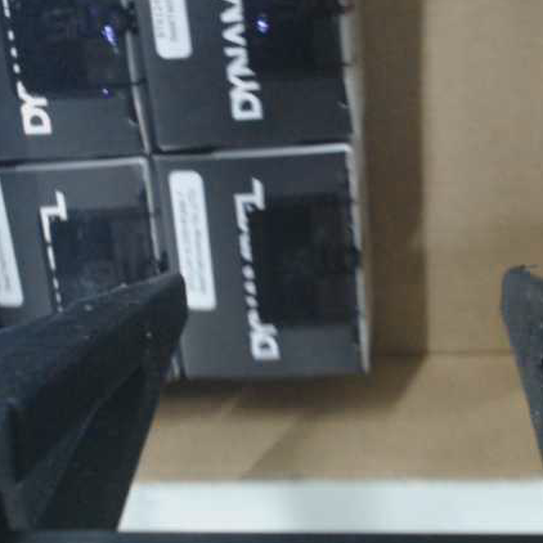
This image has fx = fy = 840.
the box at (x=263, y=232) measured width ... 5 cm
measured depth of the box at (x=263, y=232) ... 21 cm
